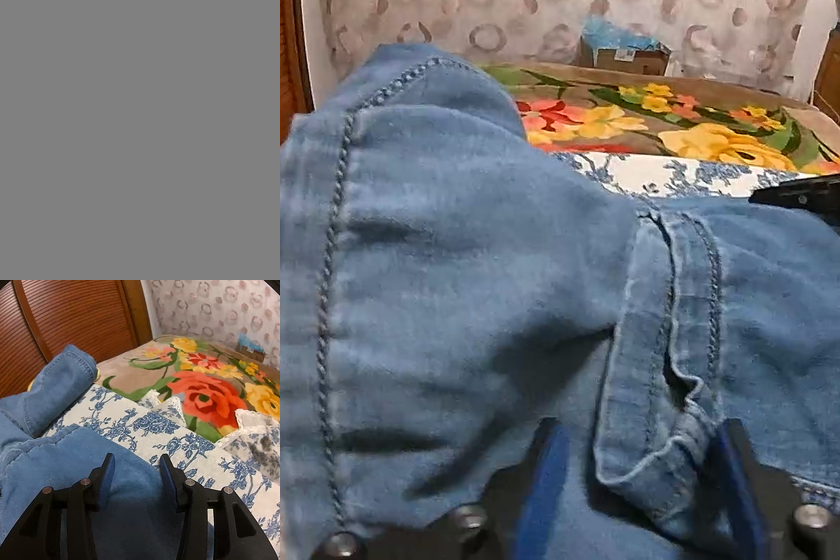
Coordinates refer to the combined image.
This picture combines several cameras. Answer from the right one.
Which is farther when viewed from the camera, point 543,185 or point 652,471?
point 543,185

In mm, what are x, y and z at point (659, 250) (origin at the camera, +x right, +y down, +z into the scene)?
(31, -9, 139)

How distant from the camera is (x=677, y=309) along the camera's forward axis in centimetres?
12.7

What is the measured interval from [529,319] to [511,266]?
1.5 centimetres

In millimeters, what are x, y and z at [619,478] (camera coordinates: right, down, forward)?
(14, 51, 105)

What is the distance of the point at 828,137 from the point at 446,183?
1340 millimetres

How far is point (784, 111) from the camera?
1.186 m

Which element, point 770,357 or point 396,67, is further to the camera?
point 396,67

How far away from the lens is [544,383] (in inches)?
4.52

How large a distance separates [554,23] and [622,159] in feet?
5.681

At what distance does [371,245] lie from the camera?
0.102 meters

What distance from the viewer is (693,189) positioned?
11.28 inches

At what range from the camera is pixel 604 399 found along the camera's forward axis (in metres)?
0.116

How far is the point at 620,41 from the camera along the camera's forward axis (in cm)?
165.2

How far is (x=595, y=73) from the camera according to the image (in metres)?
1.218

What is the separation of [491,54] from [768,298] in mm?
1975

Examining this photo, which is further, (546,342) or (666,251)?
(666,251)
